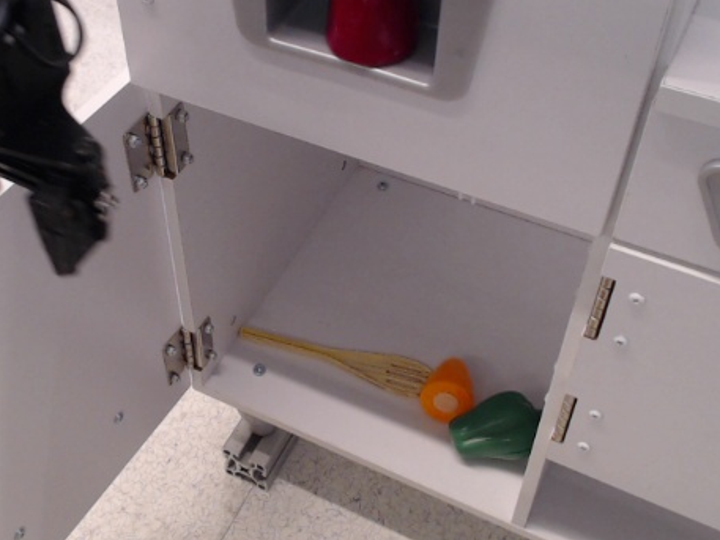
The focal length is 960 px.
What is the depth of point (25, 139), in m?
0.333
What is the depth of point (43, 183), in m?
0.344
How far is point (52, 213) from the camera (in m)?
0.338
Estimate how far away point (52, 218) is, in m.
0.341
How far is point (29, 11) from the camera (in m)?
0.322
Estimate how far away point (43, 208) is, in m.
0.339
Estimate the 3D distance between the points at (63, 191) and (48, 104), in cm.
3.3
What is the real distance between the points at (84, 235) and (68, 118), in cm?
5.5
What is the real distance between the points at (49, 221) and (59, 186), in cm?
1.4
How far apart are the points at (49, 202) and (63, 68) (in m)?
0.052
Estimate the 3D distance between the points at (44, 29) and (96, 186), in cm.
5.7
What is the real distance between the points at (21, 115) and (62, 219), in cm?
3.9
